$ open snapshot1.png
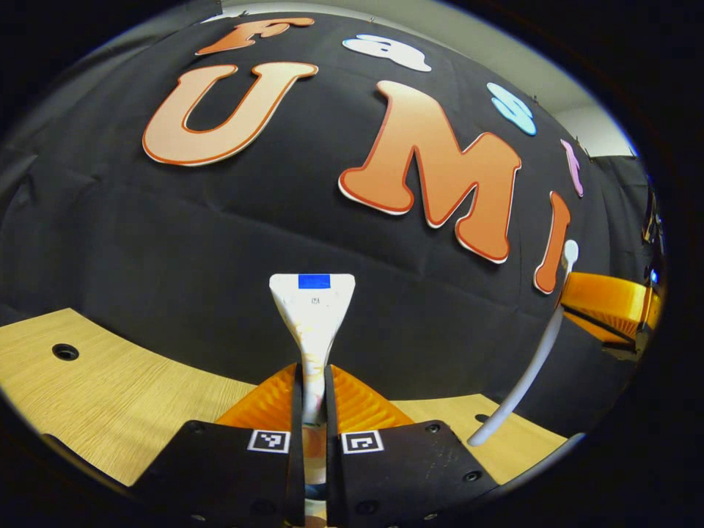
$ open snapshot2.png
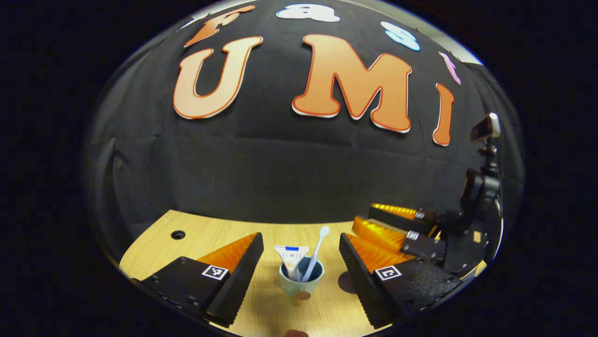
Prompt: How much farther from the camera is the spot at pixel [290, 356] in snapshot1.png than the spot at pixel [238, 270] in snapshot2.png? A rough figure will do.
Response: 0.31 metres

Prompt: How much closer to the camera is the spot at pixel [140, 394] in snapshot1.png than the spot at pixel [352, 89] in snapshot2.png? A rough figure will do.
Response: 0.15 metres

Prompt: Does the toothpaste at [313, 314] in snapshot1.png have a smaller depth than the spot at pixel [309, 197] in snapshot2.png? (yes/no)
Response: Yes

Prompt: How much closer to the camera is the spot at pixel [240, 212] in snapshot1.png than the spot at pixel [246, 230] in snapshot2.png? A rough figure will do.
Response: 0.15 metres

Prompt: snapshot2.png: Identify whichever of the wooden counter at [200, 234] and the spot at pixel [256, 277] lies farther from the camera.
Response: The wooden counter at [200, 234]

